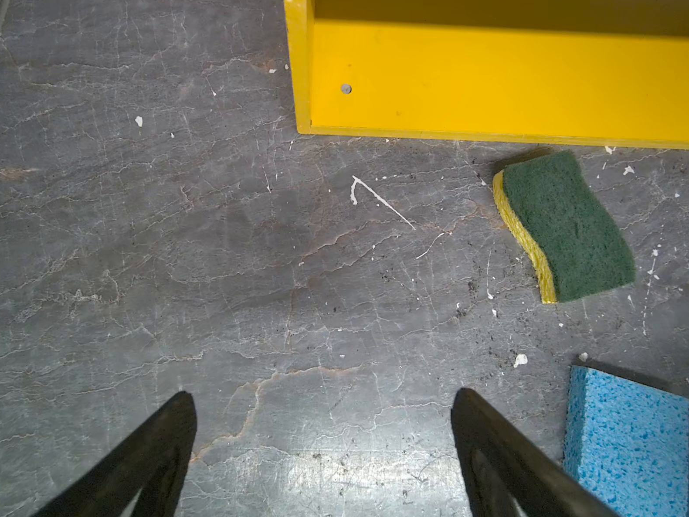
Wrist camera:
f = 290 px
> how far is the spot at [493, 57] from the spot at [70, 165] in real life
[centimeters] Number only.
39.9
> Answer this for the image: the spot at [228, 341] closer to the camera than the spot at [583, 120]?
Yes
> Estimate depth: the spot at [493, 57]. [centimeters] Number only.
28.0
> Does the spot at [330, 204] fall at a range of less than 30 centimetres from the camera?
Yes
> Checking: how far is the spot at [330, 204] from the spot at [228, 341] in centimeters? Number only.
13.6
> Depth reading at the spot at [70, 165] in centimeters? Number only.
24.0
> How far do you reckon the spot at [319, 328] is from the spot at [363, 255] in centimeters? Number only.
6.8
